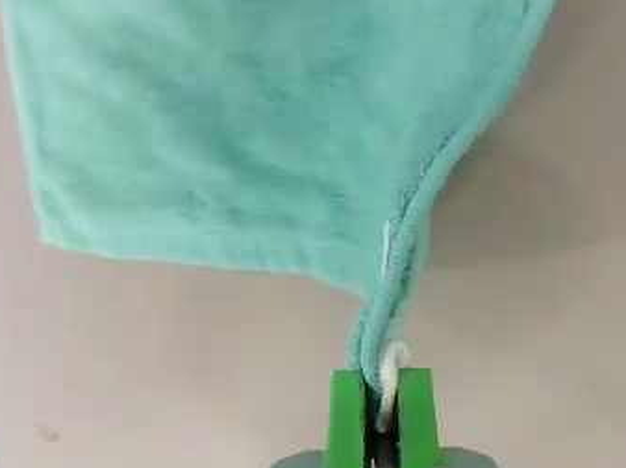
The point at (554, 341): more than 560mm from the lens or not? True or false?
false
What's the spatial distance between the point at (106, 265) and the towel at pixel (276, 19)? Use millimetres.
about 170mm
checking depth order, the point at (106, 265) or the towel at pixel (276, 19) nearer the camera?
the towel at pixel (276, 19)
Is the point at (476, 391) less than 200mm out from the lens? True or false?
false
What's the distance from my viewpoint to the point at (473, 154)? Use millimetres.
about 262mm
